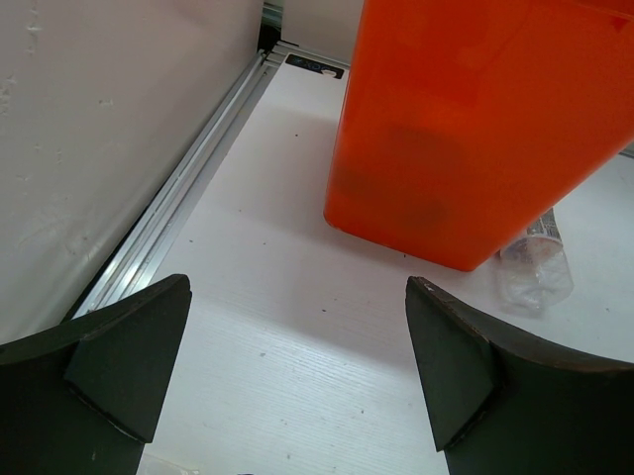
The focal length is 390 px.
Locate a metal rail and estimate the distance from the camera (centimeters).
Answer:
(187, 198), 55.1 centimeters

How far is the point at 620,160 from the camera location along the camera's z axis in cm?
70.2

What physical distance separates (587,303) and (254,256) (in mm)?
457

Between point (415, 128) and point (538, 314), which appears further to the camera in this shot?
point (538, 314)

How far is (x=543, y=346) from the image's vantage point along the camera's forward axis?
80 millimetres

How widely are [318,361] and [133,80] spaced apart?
1.212 ft

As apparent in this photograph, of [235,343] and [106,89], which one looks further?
[235,343]

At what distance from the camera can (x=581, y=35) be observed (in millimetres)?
254

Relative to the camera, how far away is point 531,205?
15.62 inches

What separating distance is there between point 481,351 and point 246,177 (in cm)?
50.9

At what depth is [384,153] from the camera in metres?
0.398

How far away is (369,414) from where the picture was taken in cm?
41.3

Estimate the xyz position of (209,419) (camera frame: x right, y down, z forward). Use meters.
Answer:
(-0.100, 0.179, 0.389)

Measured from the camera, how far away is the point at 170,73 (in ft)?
1.604

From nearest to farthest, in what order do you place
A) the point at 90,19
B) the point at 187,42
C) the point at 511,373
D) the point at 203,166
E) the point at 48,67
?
1. the point at 511,373
2. the point at 48,67
3. the point at 90,19
4. the point at 187,42
5. the point at 203,166

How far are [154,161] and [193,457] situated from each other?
1.232 feet

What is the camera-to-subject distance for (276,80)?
0.690 metres

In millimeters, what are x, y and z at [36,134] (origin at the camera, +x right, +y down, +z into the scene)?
(-225, -88, 316)
